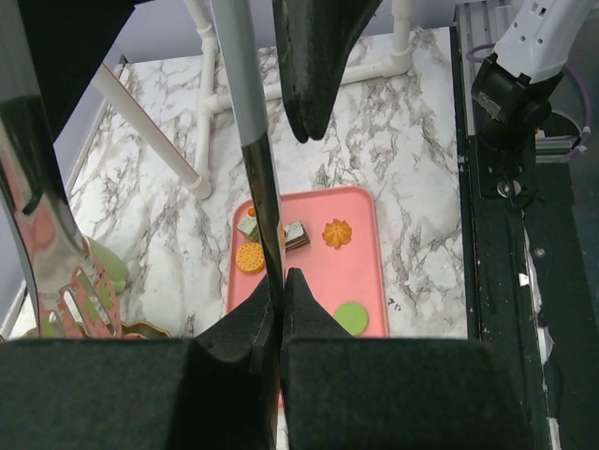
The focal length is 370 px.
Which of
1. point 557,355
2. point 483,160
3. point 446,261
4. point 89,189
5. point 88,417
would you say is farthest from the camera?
point 89,189

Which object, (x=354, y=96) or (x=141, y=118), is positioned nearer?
(x=141, y=118)

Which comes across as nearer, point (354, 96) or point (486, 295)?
point (486, 295)

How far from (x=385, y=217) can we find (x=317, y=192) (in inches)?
4.37

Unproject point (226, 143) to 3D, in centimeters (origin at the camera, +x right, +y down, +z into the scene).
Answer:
(-14.0, -15.7, 67.2)

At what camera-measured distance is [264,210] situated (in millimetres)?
88

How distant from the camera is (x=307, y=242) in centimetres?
54.2

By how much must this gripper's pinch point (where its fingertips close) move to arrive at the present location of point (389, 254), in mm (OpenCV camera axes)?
(129, 16, 366)

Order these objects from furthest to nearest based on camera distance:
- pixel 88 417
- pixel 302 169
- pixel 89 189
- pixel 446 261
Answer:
pixel 89 189, pixel 302 169, pixel 446 261, pixel 88 417

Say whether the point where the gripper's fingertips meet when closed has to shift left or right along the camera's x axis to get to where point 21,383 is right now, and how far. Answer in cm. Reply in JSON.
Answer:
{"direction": "left", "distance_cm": 1.8}

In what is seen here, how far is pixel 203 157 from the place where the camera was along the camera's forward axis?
0.63 meters

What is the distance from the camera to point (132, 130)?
745 millimetres

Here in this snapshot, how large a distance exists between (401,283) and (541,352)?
0.17m

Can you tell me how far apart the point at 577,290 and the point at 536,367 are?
109mm

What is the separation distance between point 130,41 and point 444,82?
70.4 centimetres

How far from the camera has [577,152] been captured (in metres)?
0.51

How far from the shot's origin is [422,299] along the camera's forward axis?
479mm

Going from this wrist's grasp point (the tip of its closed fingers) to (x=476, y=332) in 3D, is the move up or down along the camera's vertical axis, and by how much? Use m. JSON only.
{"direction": "down", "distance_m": 0.107}

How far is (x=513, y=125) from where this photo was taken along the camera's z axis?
0.45 m

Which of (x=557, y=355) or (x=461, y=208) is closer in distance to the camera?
(x=557, y=355)

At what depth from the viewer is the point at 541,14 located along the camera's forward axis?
1.224 ft

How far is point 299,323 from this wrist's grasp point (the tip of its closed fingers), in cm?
6.1

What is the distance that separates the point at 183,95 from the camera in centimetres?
75.6

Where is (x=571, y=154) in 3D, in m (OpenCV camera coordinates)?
(0.377, -0.106, 0.509)

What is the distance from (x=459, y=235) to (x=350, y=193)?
0.17m

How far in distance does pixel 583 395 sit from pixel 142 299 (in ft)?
1.94

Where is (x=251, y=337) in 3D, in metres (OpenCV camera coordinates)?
(-0.011, 0.023, 0.080)
